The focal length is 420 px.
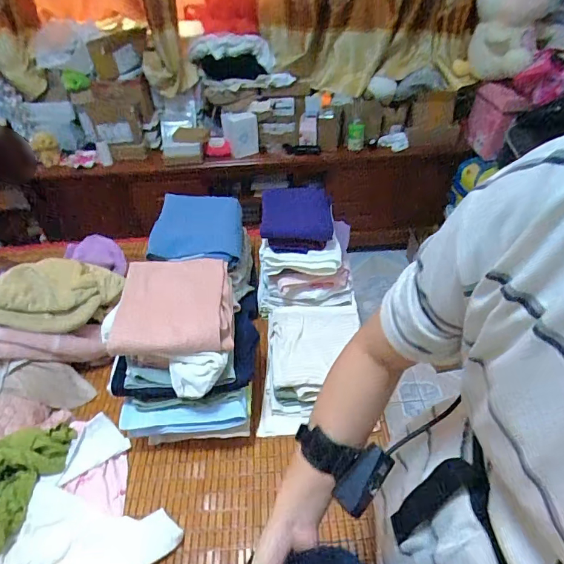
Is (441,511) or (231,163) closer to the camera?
(441,511)

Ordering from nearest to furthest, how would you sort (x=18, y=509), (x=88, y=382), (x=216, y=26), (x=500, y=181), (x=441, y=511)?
(x=500, y=181) → (x=441, y=511) → (x=18, y=509) → (x=88, y=382) → (x=216, y=26)

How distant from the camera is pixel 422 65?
172.3 cm

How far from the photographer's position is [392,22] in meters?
1.654

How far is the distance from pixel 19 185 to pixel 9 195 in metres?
0.093

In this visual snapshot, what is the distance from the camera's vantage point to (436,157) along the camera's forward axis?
174.2 centimetres

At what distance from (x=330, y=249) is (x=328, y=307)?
155 mm

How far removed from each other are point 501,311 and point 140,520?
2.570 ft

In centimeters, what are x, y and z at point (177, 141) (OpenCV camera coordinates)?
(-42.2, -56.6, 169.6)

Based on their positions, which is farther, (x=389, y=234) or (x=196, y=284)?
(x=389, y=234)

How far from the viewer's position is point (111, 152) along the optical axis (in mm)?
1827

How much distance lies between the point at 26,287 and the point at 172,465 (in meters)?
0.545

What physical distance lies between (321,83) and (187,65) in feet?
1.889

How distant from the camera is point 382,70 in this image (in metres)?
1.744

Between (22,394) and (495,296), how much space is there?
1018 millimetres

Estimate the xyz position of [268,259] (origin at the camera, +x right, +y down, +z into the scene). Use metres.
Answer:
(-0.035, -0.056, 1.068)

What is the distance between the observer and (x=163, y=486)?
833mm

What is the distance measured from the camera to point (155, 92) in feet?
5.881

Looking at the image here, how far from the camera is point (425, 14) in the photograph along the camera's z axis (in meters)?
1.706

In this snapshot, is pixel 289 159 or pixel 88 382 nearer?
pixel 88 382

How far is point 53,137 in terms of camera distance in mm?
1854

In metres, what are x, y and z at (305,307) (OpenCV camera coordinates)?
(0.063, 0.068, 1.143)

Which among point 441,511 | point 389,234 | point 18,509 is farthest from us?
point 389,234
